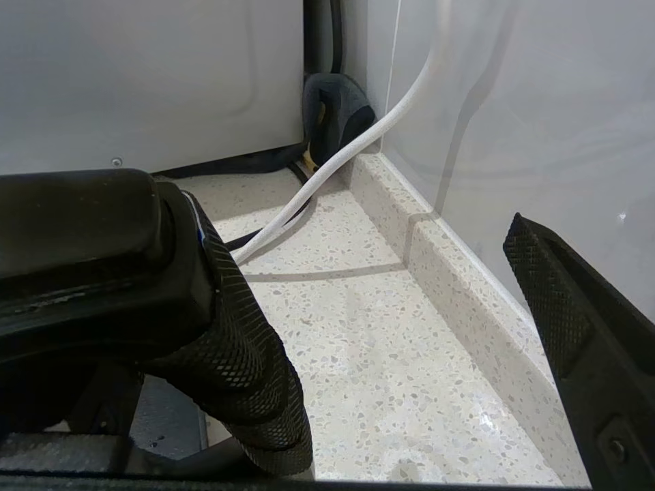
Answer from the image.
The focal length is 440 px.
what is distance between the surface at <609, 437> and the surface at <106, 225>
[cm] Approx. 9.1 centimeters
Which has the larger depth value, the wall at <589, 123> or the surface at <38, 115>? The surface at <38, 115>
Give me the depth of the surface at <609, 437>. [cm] Approx. 7.7 centimeters
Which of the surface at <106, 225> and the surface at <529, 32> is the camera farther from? The surface at <529, 32>
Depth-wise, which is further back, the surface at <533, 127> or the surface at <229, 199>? The surface at <229, 199>
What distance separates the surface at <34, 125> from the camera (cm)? Approx. 28.2 centimeters
